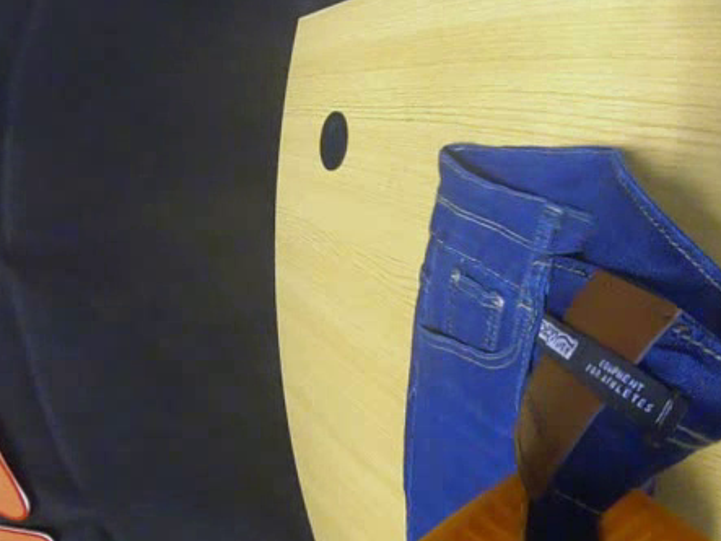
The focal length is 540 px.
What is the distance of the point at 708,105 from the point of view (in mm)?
174

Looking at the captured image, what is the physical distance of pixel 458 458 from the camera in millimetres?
344

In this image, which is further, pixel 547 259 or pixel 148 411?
pixel 148 411

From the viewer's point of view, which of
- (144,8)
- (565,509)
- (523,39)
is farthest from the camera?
(144,8)

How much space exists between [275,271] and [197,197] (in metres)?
0.14

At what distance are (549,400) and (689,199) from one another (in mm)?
135

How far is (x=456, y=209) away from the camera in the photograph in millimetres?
303

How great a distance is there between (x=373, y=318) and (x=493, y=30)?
268 mm

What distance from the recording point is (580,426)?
109 mm

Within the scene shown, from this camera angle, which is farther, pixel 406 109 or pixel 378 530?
pixel 378 530

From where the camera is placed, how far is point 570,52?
236mm

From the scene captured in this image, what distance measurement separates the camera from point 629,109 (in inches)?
8.26

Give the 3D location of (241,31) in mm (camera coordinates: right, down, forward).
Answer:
(-156, -289, 522)

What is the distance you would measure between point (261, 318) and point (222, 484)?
0.27 m

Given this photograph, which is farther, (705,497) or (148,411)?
(148,411)

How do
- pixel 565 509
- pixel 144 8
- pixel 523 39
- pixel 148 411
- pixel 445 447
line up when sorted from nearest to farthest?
1. pixel 565 509
2. pixel 523 39
3. pixel 445 447
4. pixel 144 8
5. pixel 148 411

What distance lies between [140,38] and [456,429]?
1.664ft

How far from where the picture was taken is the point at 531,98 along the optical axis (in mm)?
263

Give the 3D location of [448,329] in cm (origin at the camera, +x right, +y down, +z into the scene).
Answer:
(5.5, 4.3, 32.7)

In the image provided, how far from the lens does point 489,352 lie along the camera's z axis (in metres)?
0.29

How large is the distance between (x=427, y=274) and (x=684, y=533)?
0.873 ft

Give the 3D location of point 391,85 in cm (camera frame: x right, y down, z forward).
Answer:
(1.6, -16.0, 38.3)

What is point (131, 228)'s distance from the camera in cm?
52.1
